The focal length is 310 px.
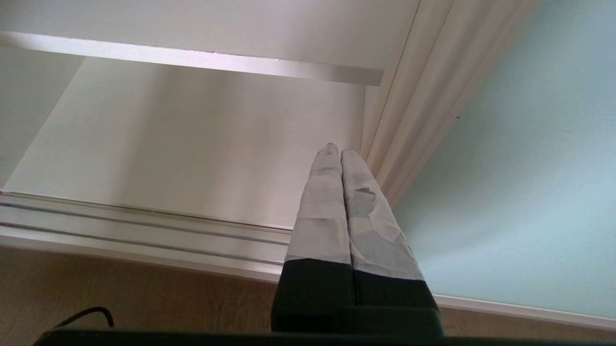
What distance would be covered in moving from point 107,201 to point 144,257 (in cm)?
15.4

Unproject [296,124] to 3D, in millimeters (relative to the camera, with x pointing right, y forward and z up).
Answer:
(-33, 738, 124)

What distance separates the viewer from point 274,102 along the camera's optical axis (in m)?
0.76

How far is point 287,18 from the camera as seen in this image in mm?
255

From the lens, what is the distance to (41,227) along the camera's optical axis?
2.103 ft

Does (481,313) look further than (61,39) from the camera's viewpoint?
Yes

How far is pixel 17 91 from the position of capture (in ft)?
2.18

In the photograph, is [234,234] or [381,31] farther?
[234,234]

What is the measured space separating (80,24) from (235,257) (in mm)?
474

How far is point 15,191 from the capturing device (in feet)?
2.19

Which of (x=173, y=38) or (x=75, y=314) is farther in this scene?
(x=75, y=314)

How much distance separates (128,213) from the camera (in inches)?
25.82

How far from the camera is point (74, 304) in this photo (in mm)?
641

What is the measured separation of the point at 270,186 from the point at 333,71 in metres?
0.47

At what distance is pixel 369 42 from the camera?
24.4 cm

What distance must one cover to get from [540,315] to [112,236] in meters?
0.90

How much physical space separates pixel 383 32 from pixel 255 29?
0.341 ft

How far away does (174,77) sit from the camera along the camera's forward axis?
0.79m

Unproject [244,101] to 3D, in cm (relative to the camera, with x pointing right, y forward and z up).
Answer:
(-16.3, 76.3, 18.7)

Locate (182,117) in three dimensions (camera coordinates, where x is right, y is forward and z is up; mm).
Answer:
(-312, 744, 142)

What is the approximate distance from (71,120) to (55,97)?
7.8 centimetres
